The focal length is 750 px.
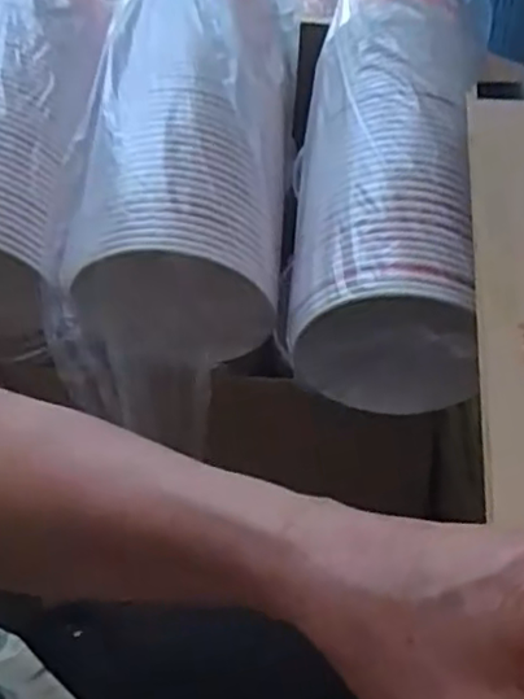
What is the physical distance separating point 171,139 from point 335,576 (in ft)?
1.645

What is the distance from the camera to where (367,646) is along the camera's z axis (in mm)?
191

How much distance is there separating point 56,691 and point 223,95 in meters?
0.488

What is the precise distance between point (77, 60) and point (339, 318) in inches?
13.89

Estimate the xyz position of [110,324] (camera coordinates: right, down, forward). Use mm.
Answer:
(-118, -17, 623)

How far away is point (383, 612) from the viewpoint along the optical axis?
0.187m

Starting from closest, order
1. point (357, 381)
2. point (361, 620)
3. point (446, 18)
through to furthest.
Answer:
point (361, 620)
point (357, 381)
point (446, 18)

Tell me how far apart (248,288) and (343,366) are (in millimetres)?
99

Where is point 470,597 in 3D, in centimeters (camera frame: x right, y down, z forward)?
(5.3, 6.3, 18.2)

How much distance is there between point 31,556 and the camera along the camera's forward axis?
30.7cm

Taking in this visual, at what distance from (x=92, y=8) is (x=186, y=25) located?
0.447 feet

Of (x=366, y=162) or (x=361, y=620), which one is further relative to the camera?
(x=366, y=162)

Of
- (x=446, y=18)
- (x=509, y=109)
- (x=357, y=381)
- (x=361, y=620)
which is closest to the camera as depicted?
(x=361, y=620)

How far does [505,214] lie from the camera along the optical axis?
1.679 feet

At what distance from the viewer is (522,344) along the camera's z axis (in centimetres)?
44.6

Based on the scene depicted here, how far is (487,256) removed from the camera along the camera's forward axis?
494mm

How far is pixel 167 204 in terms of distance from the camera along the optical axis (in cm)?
60.6

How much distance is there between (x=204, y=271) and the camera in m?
0.590

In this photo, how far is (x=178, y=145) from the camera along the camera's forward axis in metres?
0.635

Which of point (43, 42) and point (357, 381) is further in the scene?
point (43, 42)

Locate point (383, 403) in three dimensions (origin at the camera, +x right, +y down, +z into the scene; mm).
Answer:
(107, 48, 647)

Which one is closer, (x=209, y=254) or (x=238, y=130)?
(x=209, y=254)
